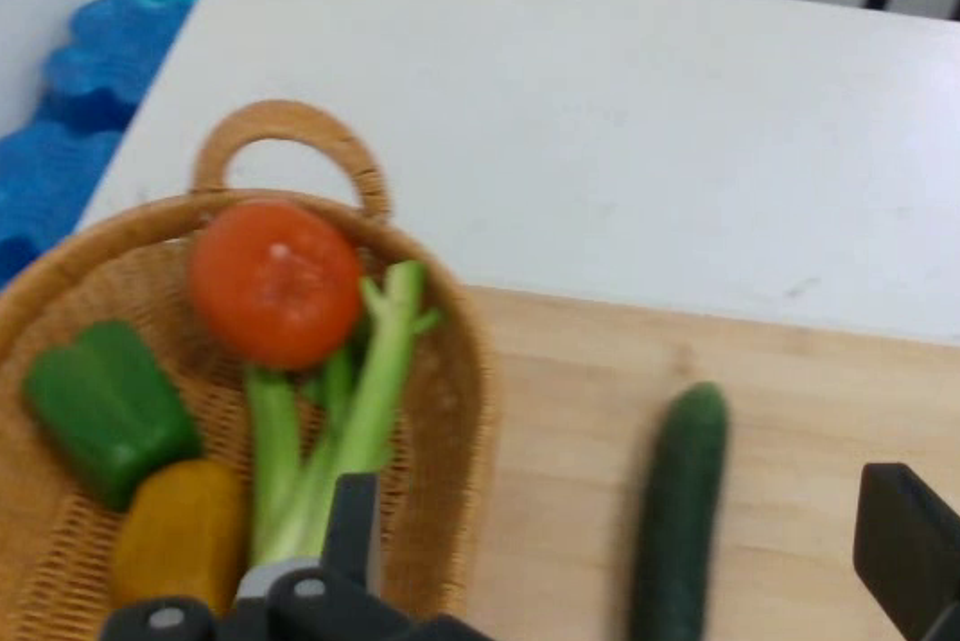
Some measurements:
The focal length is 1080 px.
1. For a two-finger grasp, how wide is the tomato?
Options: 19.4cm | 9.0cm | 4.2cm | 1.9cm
9.0cm
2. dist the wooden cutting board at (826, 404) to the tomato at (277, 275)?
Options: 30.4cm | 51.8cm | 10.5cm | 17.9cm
30.4cm
